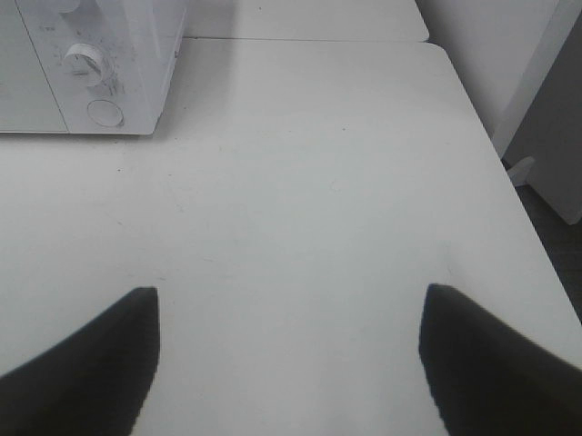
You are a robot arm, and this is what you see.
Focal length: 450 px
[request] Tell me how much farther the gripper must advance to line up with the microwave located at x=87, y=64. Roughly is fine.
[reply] 35 centimeters
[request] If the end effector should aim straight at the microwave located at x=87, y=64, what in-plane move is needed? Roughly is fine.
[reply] 18 centimeters to the left, 4 centimeters up
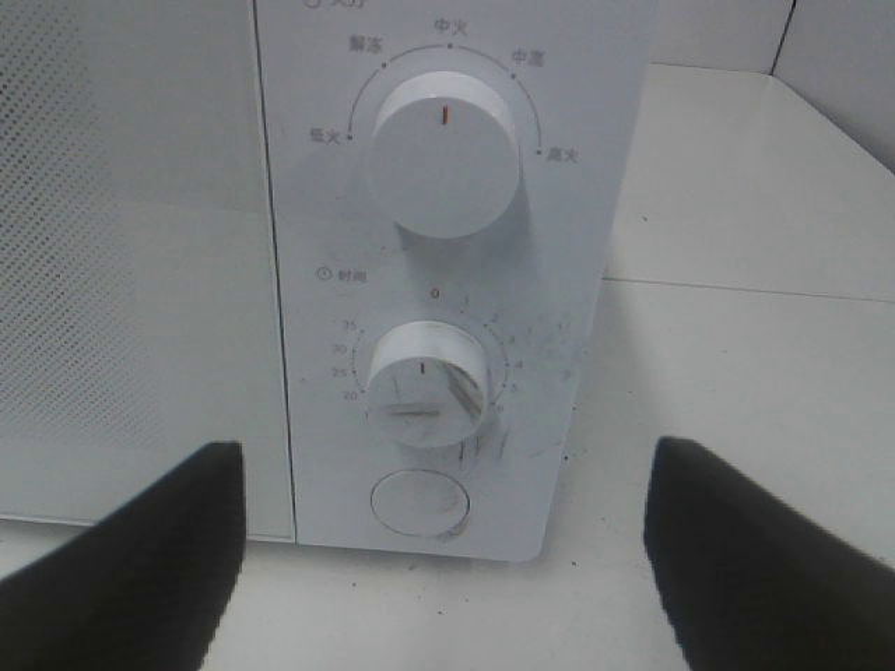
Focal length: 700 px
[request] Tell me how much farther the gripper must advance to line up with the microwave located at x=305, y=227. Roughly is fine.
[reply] 9 centimeters
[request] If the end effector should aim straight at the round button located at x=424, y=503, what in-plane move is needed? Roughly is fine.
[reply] 1 centimeter to the left, 8 centimeters down
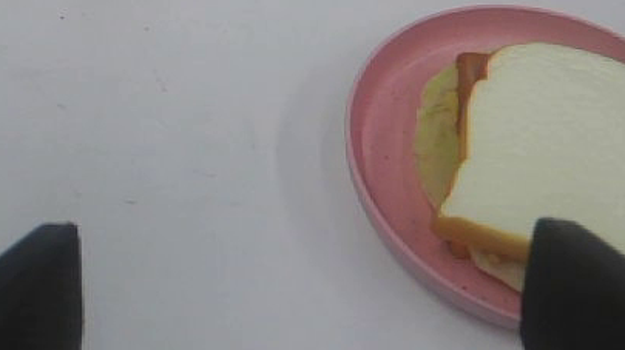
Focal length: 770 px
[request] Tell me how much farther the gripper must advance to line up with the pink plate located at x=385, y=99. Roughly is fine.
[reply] 31 centimeters
